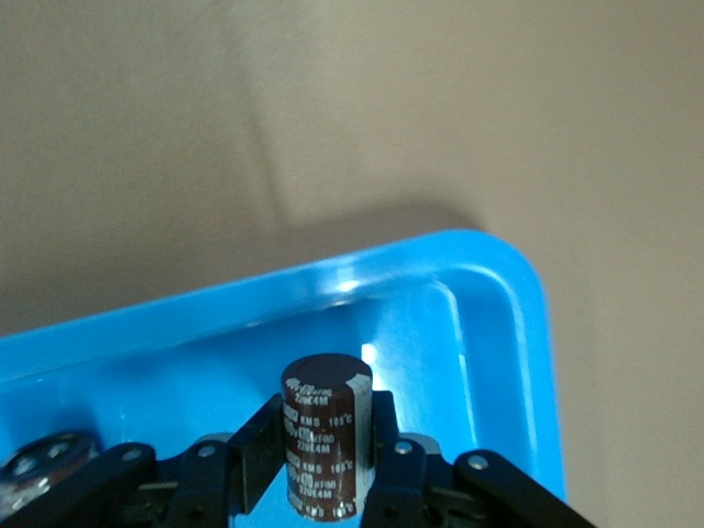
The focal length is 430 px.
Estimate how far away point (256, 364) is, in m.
0.171
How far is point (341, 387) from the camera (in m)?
0.126
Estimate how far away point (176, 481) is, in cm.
10.6
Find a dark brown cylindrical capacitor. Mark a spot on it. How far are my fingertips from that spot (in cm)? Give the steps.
Where the fingertips would meet: pixel (328, 429), depth ≈ 16.4 cm
Dark brown cylindrical capacitor: pixel (322, 444), depth ≈ 12.5 cm
Forward = object depth - fingertip depth = 12.5 - 16.4 = -3.9 cm
Right of the fingertips ≈ 0.1 cm
Down from the fingertips ≈ -1.1 cm
Distance = sqrt(forward^2 + right^2 + down^2) = sqrt((-3.9)^2 + 0.1^2 + (-1.1)^2) = 4.1 cm
